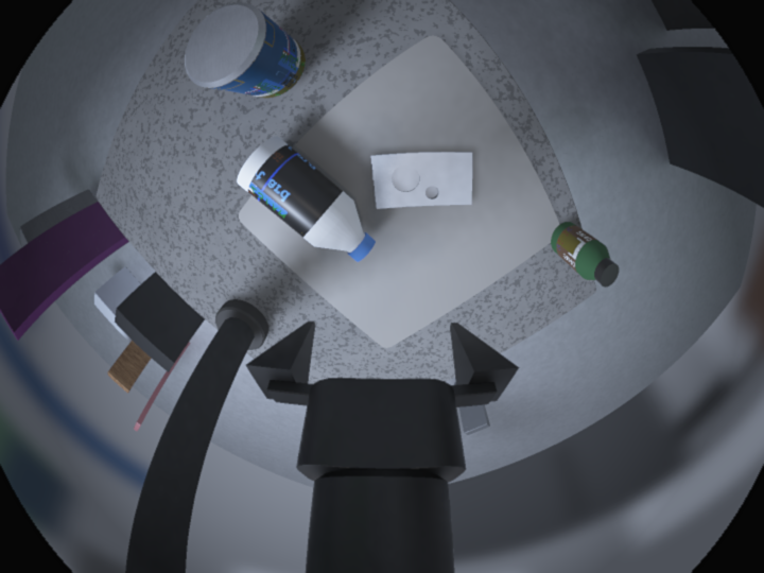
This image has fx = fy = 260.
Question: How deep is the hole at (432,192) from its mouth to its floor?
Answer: 0.007 m

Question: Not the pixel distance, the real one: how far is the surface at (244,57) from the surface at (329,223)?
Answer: 0.161 m

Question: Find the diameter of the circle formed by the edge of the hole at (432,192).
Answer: 0.015 m

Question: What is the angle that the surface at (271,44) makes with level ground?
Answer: 90 deg

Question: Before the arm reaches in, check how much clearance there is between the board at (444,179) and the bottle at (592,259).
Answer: 0.129 m

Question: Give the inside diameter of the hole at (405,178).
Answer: 0.029 m

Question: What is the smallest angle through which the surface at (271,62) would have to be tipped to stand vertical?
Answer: 0 deg

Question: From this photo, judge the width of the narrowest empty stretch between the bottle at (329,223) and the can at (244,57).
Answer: 0.047 m

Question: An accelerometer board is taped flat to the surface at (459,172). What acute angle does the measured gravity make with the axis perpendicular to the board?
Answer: 0 deg

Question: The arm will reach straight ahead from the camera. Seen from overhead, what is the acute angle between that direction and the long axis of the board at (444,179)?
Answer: 84 deg

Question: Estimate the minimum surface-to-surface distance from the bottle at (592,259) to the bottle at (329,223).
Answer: 0.231 m

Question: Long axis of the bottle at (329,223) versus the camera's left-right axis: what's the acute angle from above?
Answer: 44 deg

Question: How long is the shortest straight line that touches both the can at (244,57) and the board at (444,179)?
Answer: 0.115 m

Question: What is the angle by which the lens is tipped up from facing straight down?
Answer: 33 deg

